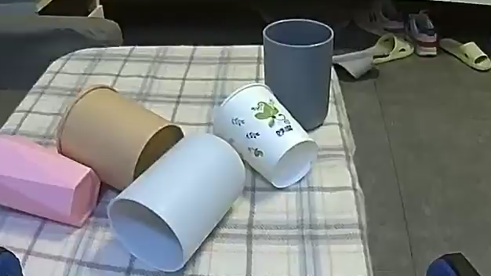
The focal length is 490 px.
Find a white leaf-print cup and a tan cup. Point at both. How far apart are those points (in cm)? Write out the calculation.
White leaf-print cup: pixel (266, 136), depth ≈ 41.7 cm
Tan cup: pixel (118, 145), depth ≈ 39.3 cm
Offset across the image ≈ 12.3 cm
Depth offset = 41.7 - 39.3 = 2.4 cm
Distance = √(offset across the image² + depth offset²) = √(12.3² + 2.4²) = 12.5 cm
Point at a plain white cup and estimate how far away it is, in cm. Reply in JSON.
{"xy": [177, 198], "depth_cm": 33.8}
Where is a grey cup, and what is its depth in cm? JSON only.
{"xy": [299, 73], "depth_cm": 46.5}
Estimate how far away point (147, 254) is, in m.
0.370
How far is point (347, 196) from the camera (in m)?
0.420
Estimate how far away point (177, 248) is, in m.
0.368
